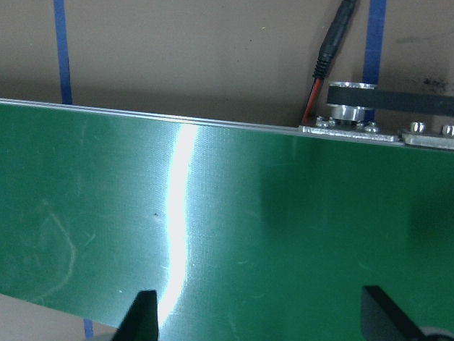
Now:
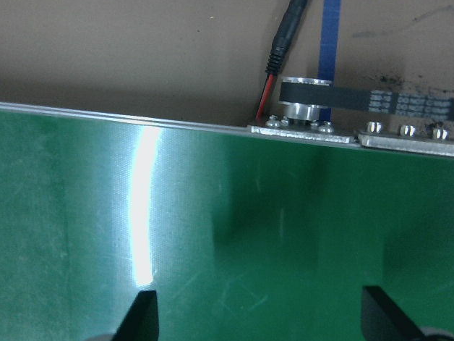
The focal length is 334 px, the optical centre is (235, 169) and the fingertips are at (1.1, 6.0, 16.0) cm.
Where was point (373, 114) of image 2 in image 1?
[416, 115]
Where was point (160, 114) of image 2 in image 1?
[212, 115]
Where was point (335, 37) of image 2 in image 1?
[379, 43]
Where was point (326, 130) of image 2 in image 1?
[371, 130]
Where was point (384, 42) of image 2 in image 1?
[428, 47]
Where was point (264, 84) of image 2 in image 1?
[311, 88]
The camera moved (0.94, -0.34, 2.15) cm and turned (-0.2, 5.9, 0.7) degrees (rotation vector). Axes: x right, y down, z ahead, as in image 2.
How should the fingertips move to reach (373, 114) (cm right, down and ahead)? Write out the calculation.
Match in image 1: (416, 115)
Lens distortion: small
Without the rotation = (416, 115) rotated by (0.2, -5.9, -0.7) degrees = (373, 115)
Disparity in y = 115 - 114 = 1 px, too small to triangulate
Estimated depth ≈ 20.7 cm
Right of the camera = (x - centre x) · depth / focal length = (373 - 235) · 20.7 / 334 = 8.6 cm
Down from the camera = (y - centre y) · depth / focal length = (114 - 169) · 20.7 / 334 = -3.4 cm
Offset = (right, down, depth) - fingertips = (8.6, -3.4, 20.7) - (1.1, 6.0, 16.0) = (7.5, -9.4, 4.7) cm
Between the fingers? no
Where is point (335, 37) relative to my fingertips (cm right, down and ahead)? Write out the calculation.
Match in image 1: (379, 43)
Lens distortion: small
Without the rotation = (379, 43) rotated by (0.2, -5.9, -0.7) degrees = (338, 45)
Disparity in y = 45 - 37 = 8 px, too small to triangulate
Estimated depth ≈ 20.2 cm
Right of the camera = (x - centre x) · depth / focal length = (335 - 235) · 20.2 / 334 = 6.0 cm
Down from the camera = (y - centre y) · depth / focal length = (37 - 169) · 20.2 / 334 = -8.0 cm
Offset = (right, down, depth) - fingertips = (6.0, -8.0, 20.2) - (1.1, 6.0, 16.0) = (4.9, -14.0, 4.2) cm
Between the fingers? no
